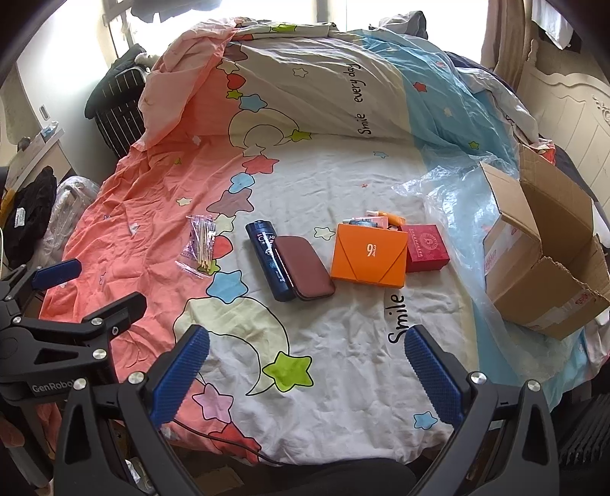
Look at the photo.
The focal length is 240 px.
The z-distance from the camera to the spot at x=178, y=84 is 15.0 inches.
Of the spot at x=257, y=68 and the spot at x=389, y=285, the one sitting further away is the spot at x=257, y=68.
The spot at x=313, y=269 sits 12.6 inches from the camera.
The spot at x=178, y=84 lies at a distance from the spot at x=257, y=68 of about 7.7 inches.
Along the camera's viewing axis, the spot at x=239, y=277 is 13.4 inches out.
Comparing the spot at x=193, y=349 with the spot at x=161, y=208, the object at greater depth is the spot at x=161, y=208.
